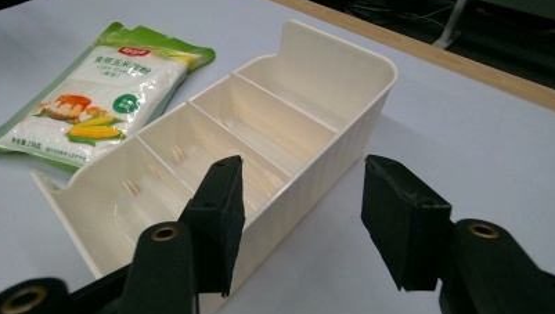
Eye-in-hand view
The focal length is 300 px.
Query: Is the spot at <260, 158> farther from the camera than the spot at <461, 190>? Write 1 for yes and 0 for no.
Result: 0
Query: between the spot at <540, 4> and the spot at <296, 201> which is further from camera
Result: spot at <540, 4>
Query: Tell me how far into the scene the spot at <541, 245> sits, measured from the camera. (Unit: mm) Number only.
Result: 238
Query: If I'm looking through this camera, how far away is the spot at <230, 79>? (Unit: mm) Number only.
Result: 287
Query: Using depth, how far is the spot at <296, 201> from the spot at <541, 245>? (Unit: mm) Number only.
Result: 206
Query: depth from camera for the spot at <548, 248>
(Unit: mm) Number only.
Result: 237
Query: How far does the spot at <540, 4> sit from the spot at <260, 158>? (Unit: mm) Number only.
Result: 1704
